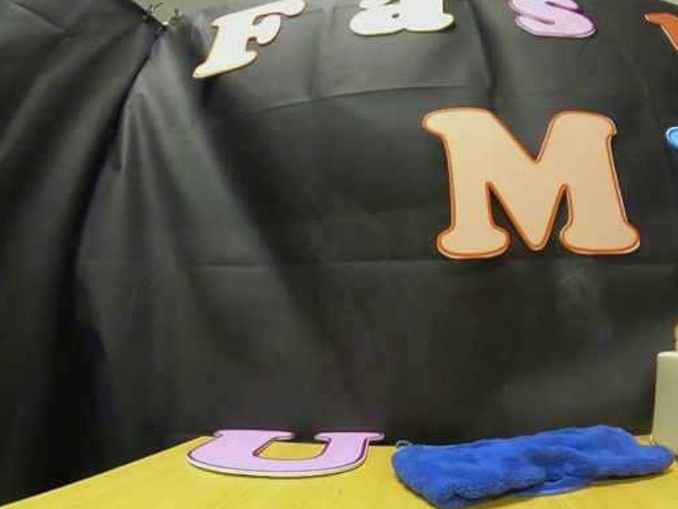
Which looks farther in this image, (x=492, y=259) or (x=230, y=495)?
(x=492, y=259)

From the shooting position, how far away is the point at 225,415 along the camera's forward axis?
0.668m

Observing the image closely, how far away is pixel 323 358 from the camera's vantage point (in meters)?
0.674

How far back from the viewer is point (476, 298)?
25.06 inches

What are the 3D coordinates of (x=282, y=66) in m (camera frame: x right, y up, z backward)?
(-0.127, 0.480, -0.852)

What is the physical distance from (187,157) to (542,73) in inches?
28.50

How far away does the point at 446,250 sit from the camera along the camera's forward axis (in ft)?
2.153

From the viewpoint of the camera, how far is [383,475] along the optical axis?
44.6cm

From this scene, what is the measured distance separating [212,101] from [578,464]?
984mm

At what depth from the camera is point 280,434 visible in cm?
64.8

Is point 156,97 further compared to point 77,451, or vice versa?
point 156,97

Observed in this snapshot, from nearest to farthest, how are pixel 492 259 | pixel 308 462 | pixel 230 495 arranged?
pixel 230 495 → pixel 308 462 → pixel 492 259

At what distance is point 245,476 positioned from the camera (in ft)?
1.427

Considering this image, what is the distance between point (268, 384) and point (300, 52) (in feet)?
2.601

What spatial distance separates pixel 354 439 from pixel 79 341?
21.27 inches

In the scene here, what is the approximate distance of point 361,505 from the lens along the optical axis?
1.122 ft

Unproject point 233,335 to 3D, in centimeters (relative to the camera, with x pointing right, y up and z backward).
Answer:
(-18.4, -15.2, -70.0)

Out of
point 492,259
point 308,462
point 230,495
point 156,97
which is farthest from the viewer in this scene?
point 156,97

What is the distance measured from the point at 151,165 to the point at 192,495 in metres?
0.681

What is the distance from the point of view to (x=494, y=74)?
737 millimetres

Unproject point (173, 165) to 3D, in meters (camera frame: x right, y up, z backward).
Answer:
(-0.325, 0.215, -0.792)

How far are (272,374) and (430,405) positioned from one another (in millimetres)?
270

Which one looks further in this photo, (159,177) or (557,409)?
(159,177)
